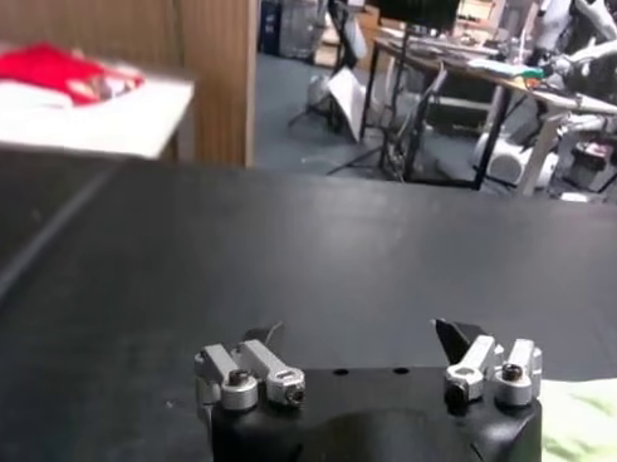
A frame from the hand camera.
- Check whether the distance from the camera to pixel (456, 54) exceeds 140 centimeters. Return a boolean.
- true
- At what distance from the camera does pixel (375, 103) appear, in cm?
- 329.1 centimeters
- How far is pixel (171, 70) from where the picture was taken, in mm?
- 1018 millimeters
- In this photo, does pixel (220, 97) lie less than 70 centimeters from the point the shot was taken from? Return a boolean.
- false
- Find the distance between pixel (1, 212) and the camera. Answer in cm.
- 42.1 centimeters
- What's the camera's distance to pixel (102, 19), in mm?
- 1173 millimeters
